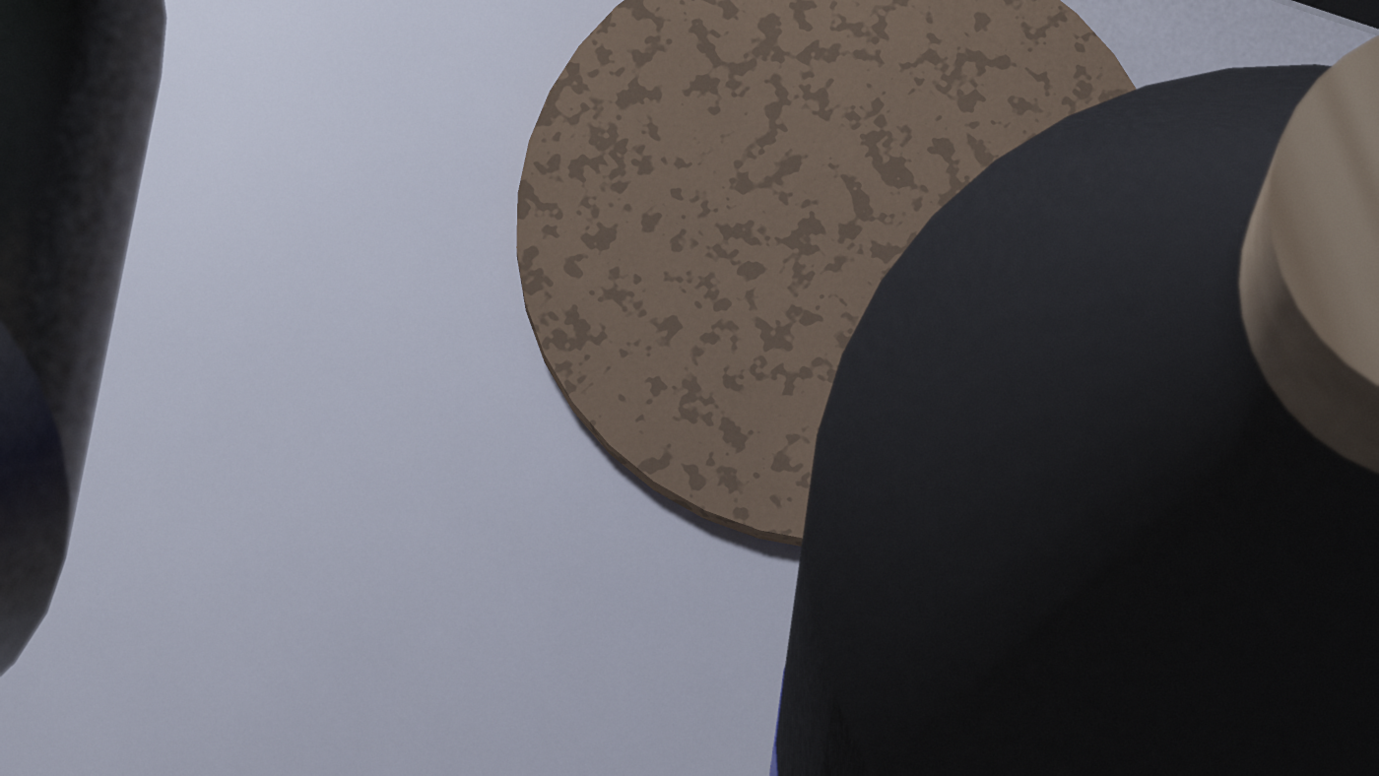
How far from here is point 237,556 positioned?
2.089 ft

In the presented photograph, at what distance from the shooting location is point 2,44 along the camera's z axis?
281mm

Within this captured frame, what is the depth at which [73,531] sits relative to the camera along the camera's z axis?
63.8 centimetres

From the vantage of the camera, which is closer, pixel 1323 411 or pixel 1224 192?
pixel 1323 411

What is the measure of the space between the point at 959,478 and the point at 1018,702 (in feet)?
0.06

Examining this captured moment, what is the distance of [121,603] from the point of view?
0.63 meters

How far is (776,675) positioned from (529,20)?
0.10 metres

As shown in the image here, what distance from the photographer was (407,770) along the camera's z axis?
0.63m

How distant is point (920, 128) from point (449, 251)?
69 mm

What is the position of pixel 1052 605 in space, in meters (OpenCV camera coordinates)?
(0.029, 0.017, 0.366)

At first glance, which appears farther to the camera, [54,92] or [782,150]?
[782,150]

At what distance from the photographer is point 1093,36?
65.9cm

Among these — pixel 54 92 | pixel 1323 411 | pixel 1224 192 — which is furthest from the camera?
pixel 1224 192

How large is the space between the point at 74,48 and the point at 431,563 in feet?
1.15

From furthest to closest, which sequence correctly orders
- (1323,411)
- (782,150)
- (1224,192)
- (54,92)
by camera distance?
(782,150), (1224,192), (1323,411), (54,92)

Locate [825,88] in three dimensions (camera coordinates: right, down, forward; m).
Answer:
(0.019, -0.042, 0.656)

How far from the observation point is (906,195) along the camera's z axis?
25.63 inches

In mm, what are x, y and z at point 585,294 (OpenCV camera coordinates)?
(-14, -13, 646)

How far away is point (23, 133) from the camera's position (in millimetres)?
279

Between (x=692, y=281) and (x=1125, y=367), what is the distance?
293 mm

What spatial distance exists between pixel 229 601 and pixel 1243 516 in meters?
0.31

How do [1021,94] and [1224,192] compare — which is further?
[1021,94]

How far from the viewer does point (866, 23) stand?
65.9cm
